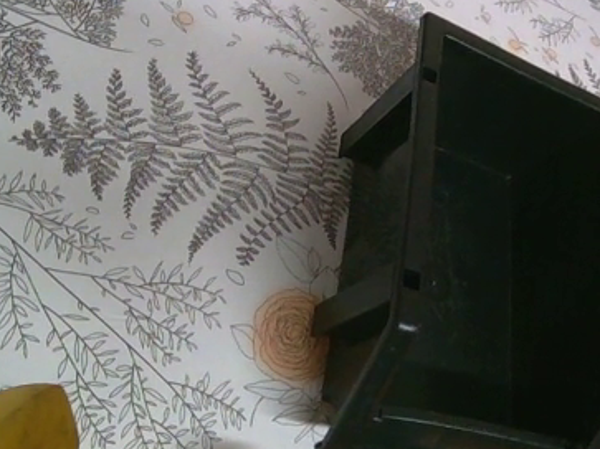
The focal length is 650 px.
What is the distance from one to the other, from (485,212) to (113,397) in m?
0.206

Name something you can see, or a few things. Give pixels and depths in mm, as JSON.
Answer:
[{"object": "black bin", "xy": [508, 256], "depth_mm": 341}]

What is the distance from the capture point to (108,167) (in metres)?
0.276

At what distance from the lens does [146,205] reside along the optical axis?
27.7 centimetres

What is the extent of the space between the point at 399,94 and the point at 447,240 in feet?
0.310

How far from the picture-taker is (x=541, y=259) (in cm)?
31.8

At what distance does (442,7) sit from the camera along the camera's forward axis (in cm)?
39.3

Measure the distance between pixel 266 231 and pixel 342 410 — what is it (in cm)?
9.3

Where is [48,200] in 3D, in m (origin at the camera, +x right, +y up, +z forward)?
(-0.096, 0.010, 0.262)

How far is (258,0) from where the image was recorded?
33.7 centimetres

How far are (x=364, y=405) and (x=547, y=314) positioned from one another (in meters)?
0.123

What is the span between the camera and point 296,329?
284 millimetres

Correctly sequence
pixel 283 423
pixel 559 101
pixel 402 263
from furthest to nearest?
1. pixel 559 101
2. pixel 283 423
3. pixel 402 263

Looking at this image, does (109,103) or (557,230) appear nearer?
(109,103)

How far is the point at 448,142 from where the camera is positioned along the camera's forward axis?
0.345 meters

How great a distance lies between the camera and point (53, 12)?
289 millimetres

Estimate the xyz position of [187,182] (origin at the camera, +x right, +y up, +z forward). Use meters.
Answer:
(-0.048, 0.019, 0.287)
